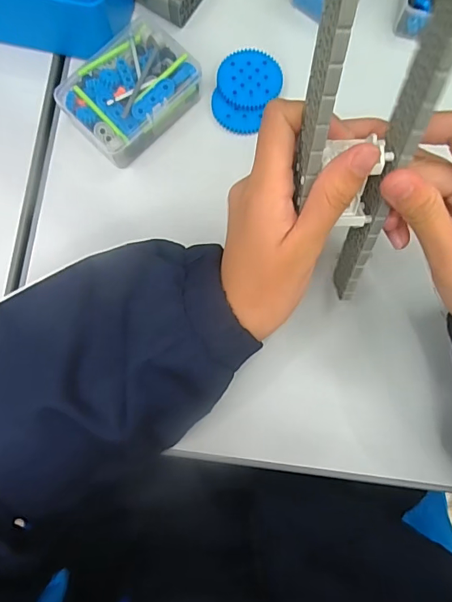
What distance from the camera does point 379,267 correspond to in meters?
0.33

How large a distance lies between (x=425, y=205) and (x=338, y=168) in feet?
0.16

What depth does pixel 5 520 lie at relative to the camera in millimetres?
261

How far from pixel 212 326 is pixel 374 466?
0.17m

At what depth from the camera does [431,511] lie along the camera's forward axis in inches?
17.44

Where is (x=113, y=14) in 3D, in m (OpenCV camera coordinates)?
(-0.082, -0.210, 0.323)

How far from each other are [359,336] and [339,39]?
211mm

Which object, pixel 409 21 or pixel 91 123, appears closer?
pixel 91 123

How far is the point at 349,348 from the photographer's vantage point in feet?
1.07

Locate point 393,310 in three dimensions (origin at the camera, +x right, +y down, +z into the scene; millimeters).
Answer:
(126, 7, 329)

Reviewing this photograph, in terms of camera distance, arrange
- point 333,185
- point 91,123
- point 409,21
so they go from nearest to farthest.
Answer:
point 333,185, point 91,123, point 409,21

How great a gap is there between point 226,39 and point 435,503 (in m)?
0.48

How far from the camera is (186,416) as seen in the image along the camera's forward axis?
27.8 centimetres

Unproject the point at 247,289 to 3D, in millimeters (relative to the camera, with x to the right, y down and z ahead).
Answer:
(11, -6, 231)

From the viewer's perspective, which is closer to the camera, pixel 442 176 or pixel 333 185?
pixel 333 185

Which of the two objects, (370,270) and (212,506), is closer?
(370,270)

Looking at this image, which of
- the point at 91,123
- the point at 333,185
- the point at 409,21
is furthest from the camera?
the point at 409,21

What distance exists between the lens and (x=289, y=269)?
0.733 ft

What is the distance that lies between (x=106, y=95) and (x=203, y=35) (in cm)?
10.8

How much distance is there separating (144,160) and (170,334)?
0.17m

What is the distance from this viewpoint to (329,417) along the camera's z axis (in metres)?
0.32

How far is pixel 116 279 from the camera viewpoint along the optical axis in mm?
278

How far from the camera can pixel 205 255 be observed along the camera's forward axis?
266 mm
